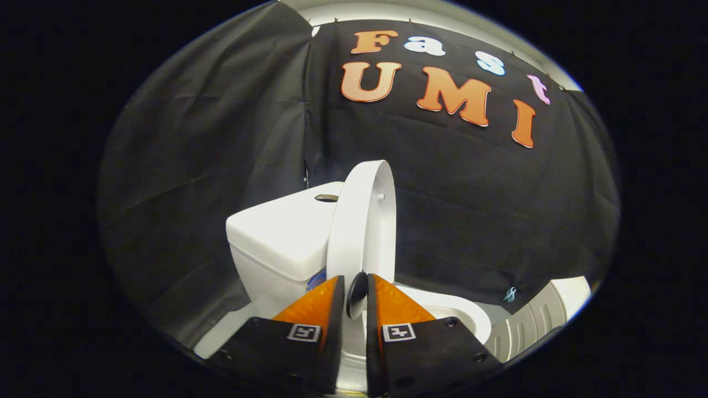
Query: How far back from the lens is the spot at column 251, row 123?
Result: 728 millimetres.
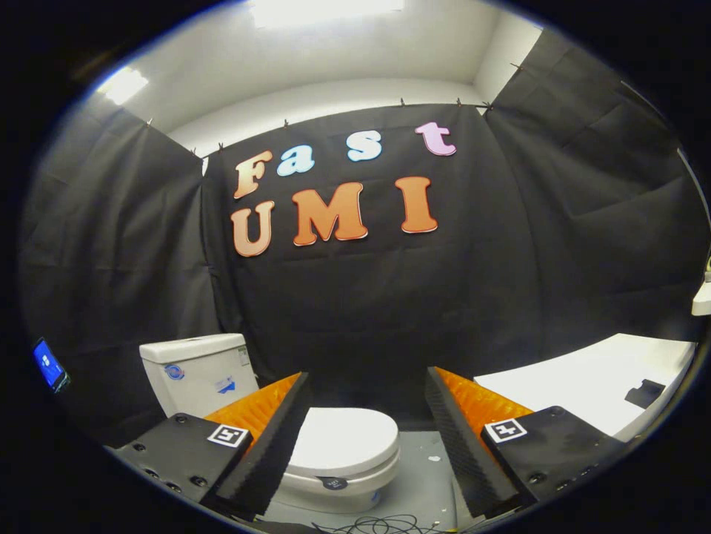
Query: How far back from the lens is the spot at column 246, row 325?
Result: 1320 millimetres.
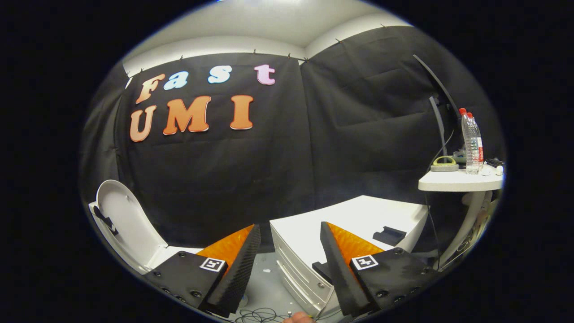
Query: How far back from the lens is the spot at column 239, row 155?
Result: 1030 millimetres.
